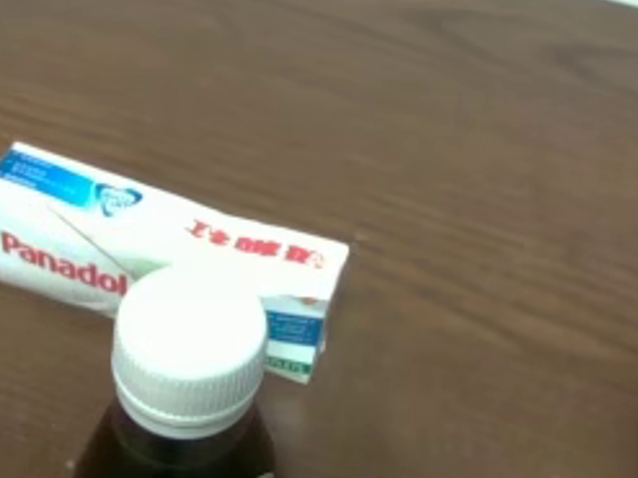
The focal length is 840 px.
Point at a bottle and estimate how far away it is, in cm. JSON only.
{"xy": [176, 471], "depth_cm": 17.0}
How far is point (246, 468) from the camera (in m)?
0.19
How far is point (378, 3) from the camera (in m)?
0.52
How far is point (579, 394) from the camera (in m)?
0.31
